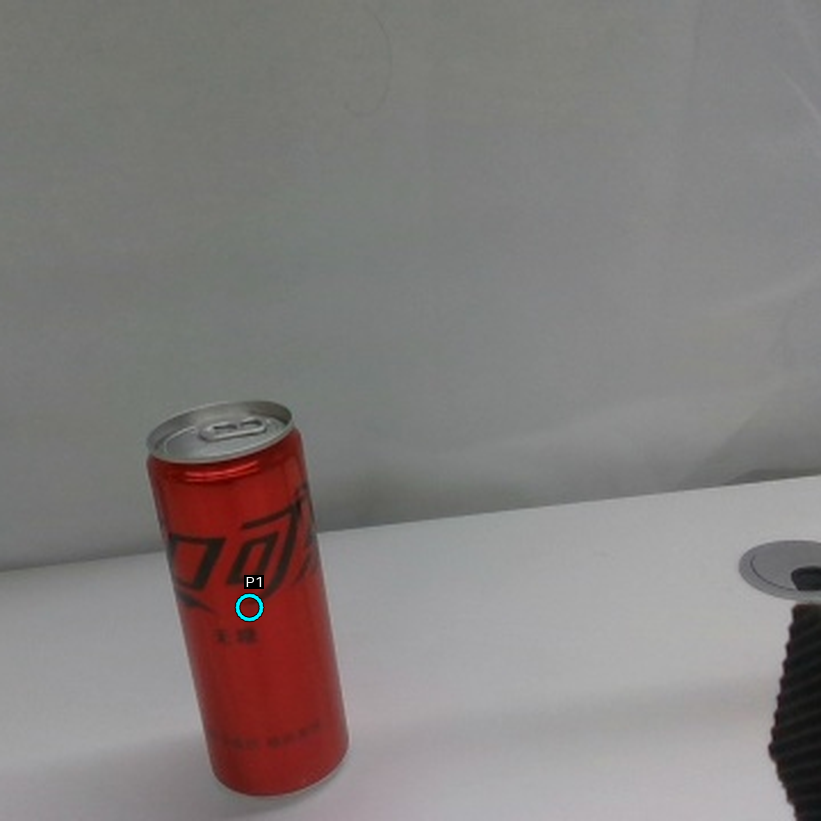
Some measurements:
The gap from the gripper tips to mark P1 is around 24.6 centimeters.
